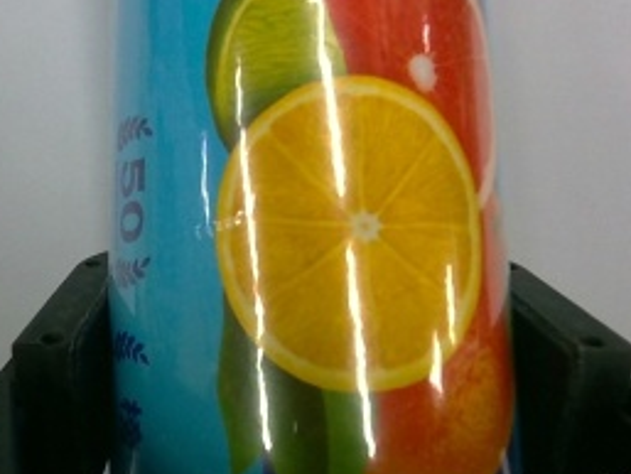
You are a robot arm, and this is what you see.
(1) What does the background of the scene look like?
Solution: The background is a plain, pale grey surface.
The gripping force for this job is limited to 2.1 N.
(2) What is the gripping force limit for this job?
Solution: The gripping force limit is 2.1 N.
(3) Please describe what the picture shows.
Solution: The picture shows a close view of a shiny, cylindrical container decorated with citrus fruit on a blue background, with black gripper fingers on either side of it.
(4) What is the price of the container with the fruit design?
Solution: The price of the container cannot be determined from the photo.
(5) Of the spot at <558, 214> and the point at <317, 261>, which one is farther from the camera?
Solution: spot at <558, 214>
